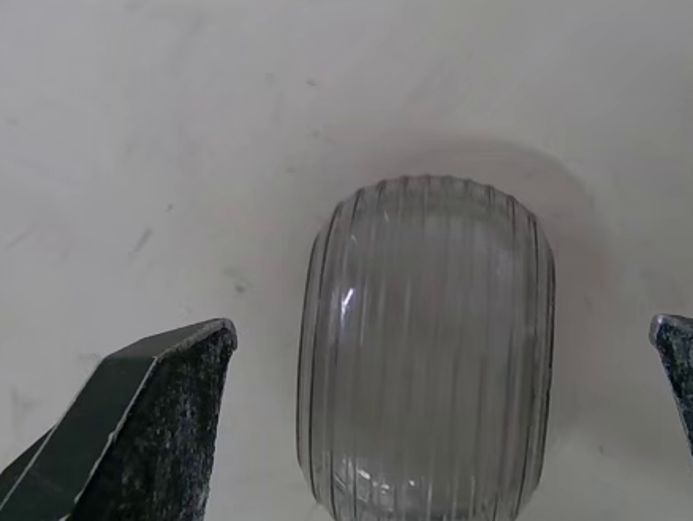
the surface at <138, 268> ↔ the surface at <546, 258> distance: 0.087 m
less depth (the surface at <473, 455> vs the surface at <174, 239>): the surface at <473, 455>
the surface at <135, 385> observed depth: 0.070 m
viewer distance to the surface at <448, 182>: 0.114 m
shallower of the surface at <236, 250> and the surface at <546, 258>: the surface at <546, 258>
